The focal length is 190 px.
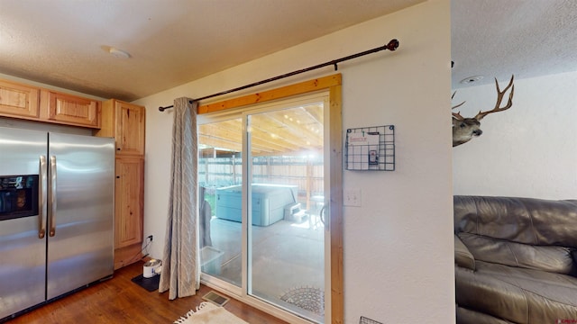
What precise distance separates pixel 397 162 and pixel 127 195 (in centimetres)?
330

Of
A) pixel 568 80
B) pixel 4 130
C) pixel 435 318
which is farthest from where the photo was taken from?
pixel 568 80

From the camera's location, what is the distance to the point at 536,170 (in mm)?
2223

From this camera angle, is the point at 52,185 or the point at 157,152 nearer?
the point at 52,185

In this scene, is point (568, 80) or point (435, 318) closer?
point (435, 318)

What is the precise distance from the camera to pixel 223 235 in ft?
7.86

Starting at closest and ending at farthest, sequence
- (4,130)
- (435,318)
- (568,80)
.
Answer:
(435,318) → (4,130) → (568,80)

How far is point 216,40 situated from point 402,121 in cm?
160

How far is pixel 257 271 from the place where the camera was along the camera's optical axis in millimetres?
2072

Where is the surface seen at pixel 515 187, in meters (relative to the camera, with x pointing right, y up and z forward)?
(2.71, -0.31, 2.30)

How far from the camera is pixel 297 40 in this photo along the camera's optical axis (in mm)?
1618

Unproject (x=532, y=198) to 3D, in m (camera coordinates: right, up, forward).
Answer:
(2.69, -0.40, 2.12)

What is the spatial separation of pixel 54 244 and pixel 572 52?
535cm

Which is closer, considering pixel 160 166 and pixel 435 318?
pixel 435 318

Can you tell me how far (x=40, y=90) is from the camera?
2.15m

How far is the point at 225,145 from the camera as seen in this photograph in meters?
2.31

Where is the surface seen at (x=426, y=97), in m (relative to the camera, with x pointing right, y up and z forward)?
(0.90, 0.42, 1.25)

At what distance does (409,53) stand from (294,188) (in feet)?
4.58

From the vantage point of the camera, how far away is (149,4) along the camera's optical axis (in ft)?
4.07

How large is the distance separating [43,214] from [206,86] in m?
2.05

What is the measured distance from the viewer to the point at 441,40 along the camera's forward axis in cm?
120

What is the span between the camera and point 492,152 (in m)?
2.40

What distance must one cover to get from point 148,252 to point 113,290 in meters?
0.67
